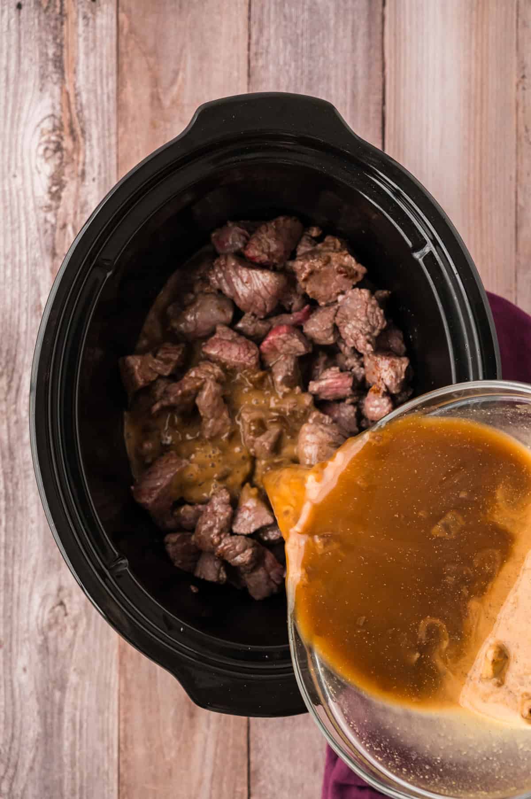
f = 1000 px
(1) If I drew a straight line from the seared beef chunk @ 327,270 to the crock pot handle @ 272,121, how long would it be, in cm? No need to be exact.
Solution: Just about 11 cm.
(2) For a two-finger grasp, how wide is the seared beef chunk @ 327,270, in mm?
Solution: About 42 mm, judging by the image.
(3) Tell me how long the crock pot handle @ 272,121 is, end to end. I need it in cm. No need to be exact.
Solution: It measures roughly 11 cm.
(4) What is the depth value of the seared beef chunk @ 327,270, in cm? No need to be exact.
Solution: Its depth is about 64 cm.
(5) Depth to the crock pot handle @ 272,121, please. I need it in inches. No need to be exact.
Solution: 23 in from the camera.
